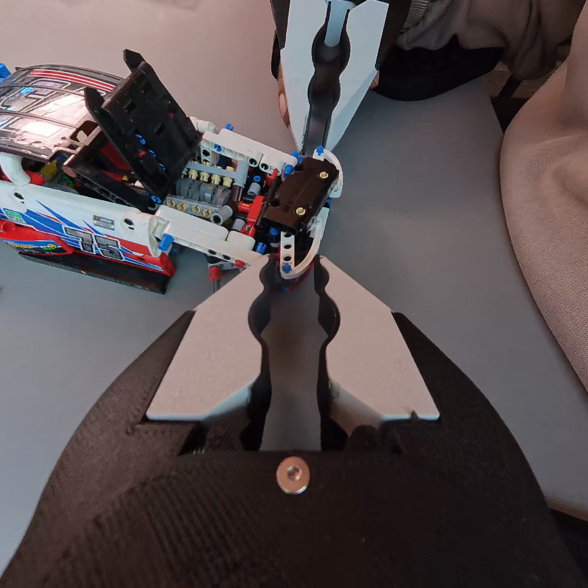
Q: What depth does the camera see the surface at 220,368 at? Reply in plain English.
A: The surface at 220,368 is at a depth of 76 mm.
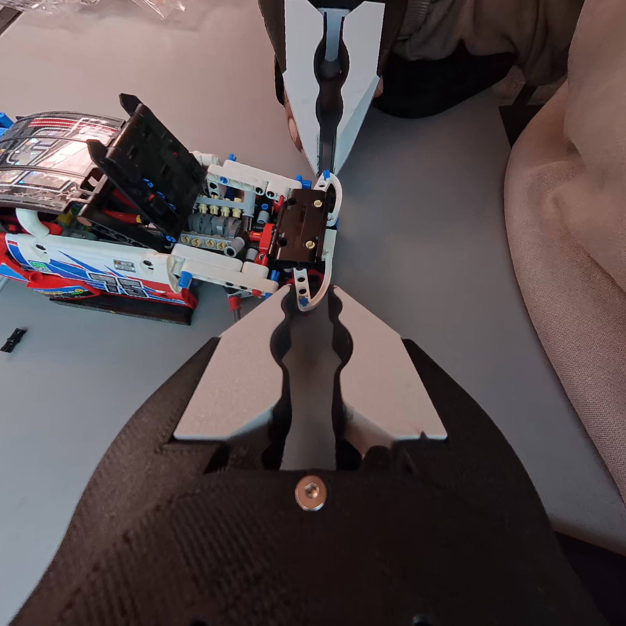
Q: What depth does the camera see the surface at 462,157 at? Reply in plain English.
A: The surface at 462,157 is at a depth of 245 mm.
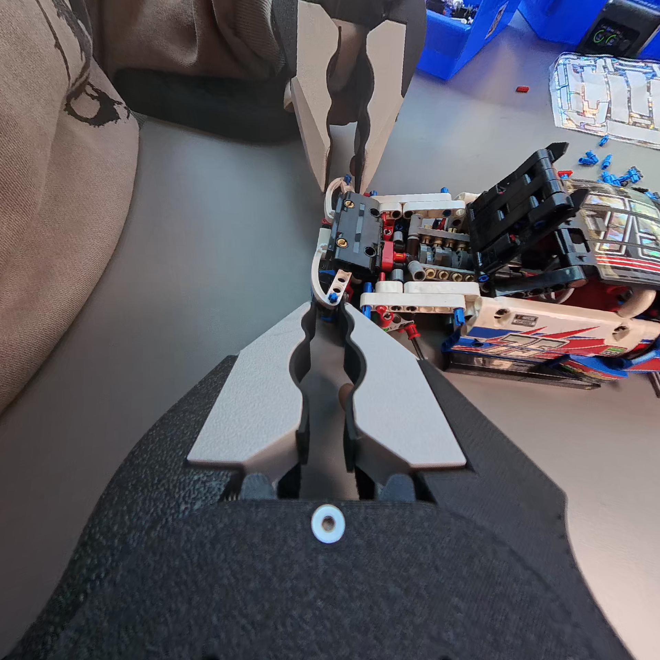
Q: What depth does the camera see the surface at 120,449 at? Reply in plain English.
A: The surface at 120,449 is at a depth of 139 mm.
